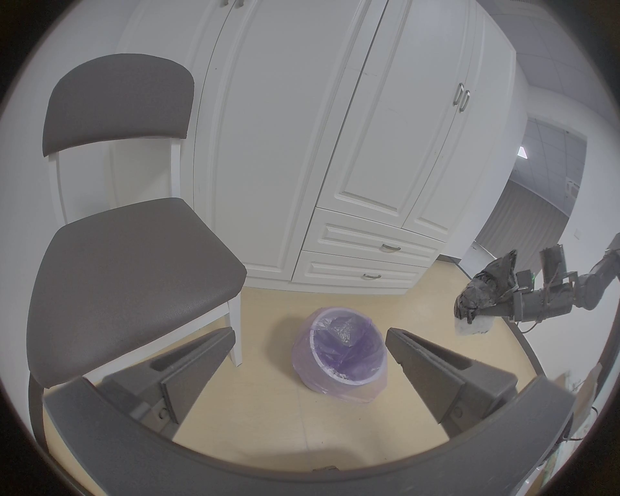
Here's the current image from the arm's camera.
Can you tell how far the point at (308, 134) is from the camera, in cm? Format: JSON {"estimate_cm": 41.2}
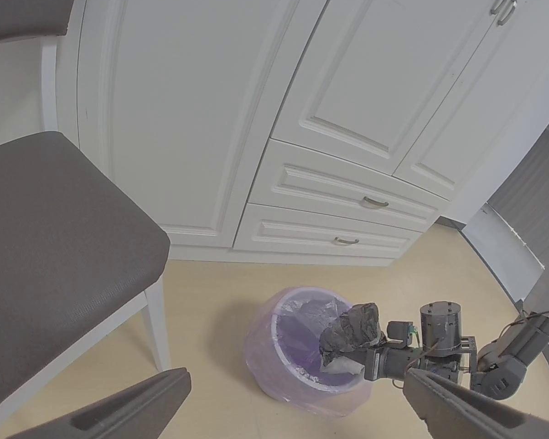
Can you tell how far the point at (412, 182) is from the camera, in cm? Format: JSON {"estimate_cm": 70.7}
